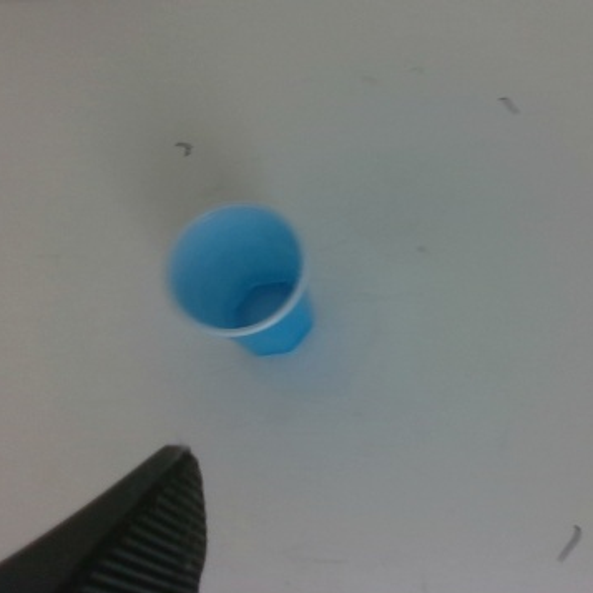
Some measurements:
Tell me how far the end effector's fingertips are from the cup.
approx. 0.305 m
